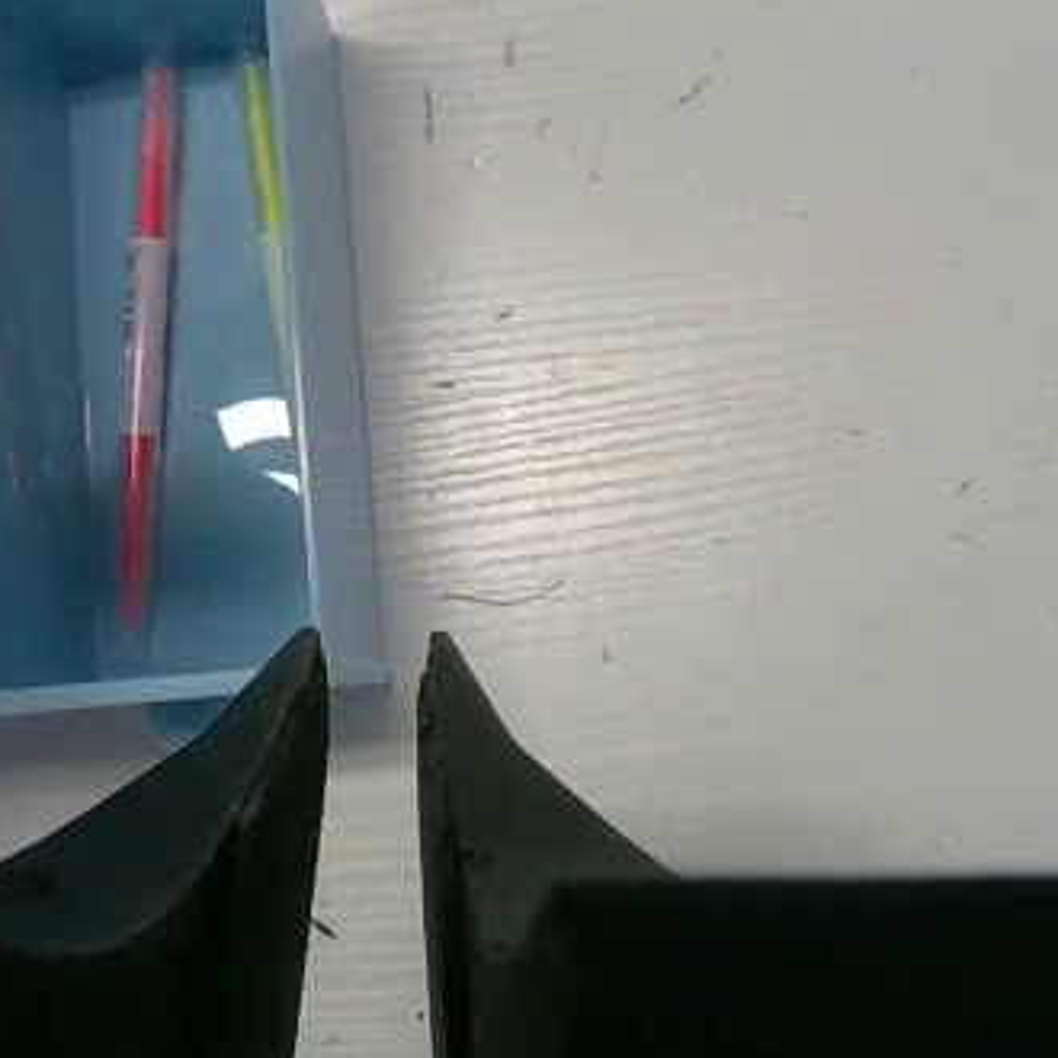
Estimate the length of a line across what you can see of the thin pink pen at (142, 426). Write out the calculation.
Real size ~ 14.1 cm
Edges: (132, 627), (161, 63)
Size in the image = sqrt((161 - 132)**2 + (627 - 63)**2) = 565 px
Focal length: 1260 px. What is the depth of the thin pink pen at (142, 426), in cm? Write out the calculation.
Depth = focal length * real size / size in the image = 1260 * 14.1 / 565 = 31.4 cm
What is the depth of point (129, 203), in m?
0.312
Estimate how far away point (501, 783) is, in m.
0.098
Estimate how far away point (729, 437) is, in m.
0.287
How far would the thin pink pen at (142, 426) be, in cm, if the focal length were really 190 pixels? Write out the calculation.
Depth = focal length * real size / size in the image = 190 * 14.1 / 565 = 4.7 cm
